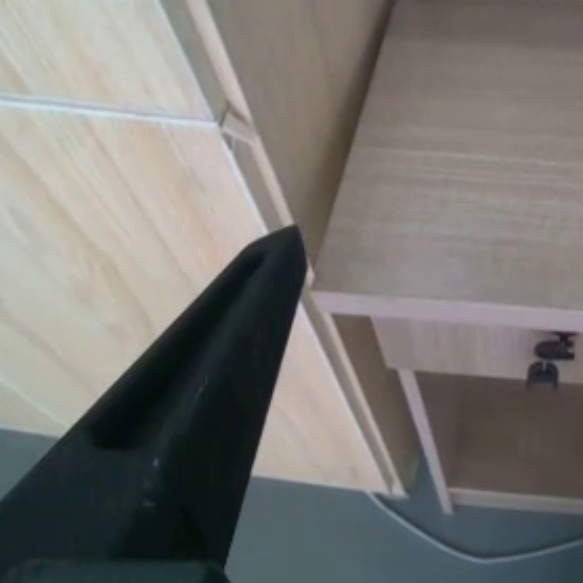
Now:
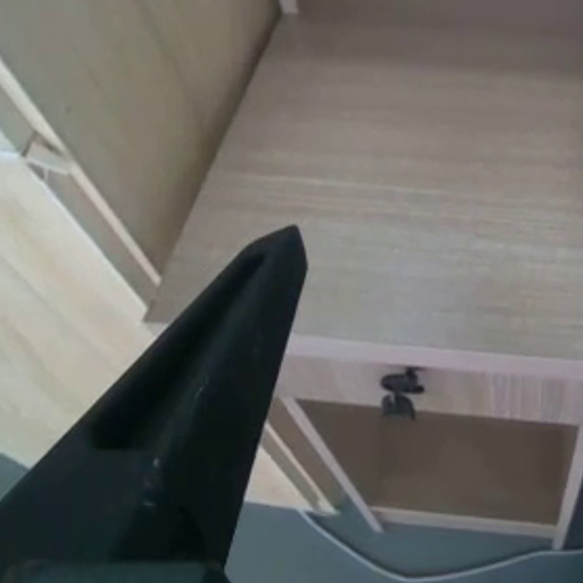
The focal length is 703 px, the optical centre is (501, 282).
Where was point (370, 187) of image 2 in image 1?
[512, 161]
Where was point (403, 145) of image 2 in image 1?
[538, 121]
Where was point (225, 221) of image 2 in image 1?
[376, 194]
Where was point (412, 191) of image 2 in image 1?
[553, 165]
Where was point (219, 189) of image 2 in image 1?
[364, 164]
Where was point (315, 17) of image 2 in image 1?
out of view
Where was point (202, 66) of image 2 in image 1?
[341, 44]
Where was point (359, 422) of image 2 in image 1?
[445, 403]
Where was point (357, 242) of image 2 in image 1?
[508, 213]
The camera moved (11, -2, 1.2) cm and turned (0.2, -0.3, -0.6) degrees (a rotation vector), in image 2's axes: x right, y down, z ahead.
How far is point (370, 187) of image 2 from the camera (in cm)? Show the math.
Match in image 1: (512, 161)
Lens distortion: small
Without the rotation = (512, 161) rotated by (-0.2, 0.3, 0.6) degrees = (517, 164)
Parallax in x = 517 - 370 = 147 px
Pixels from centre = 517 - 501 = 16 px
Depth = (focal length * move right - pixels from centre * move ahead) / parallax = (703 * 11 - 16 * 1.2) / 147 = (7733 - 19.2) / 147 = 7713.8 / 147 = 52.5 cm
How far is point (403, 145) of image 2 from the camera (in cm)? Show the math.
Match in image 1: (538, 121)
Lens distortion: small
Without the rotation = (538, 121) rotated by (-0.2, 0.3, 0.6) degrees = (543, 124)
Parallax in x = 543 - 403 = 140 px
Pixels from centre = 543 - 501 = 42 px
Depth = (focal length * move right - pixels from centre * move ahead) / parallax = (703 * 11 - 42 * 1.2) / 140 = (7733 - 50.4) / 140 = 7682.6 / 140 = 54.9 cm
